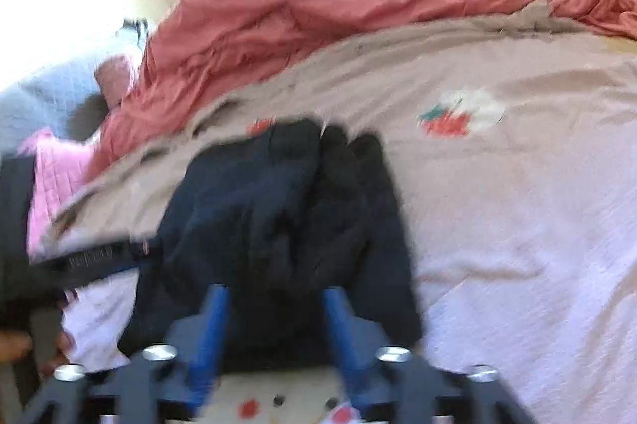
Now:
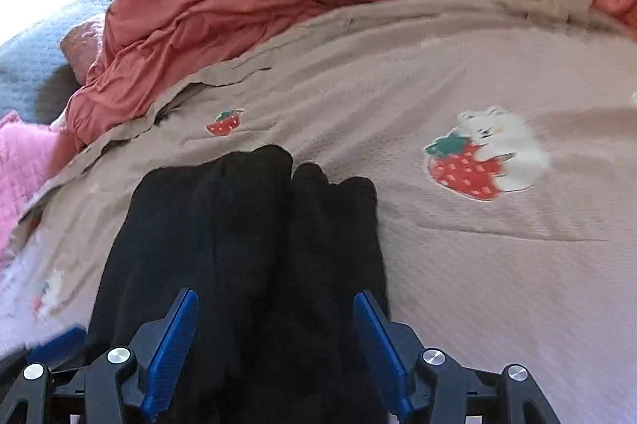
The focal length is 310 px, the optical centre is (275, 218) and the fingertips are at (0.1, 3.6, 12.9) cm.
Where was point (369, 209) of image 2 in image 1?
[379, 153]
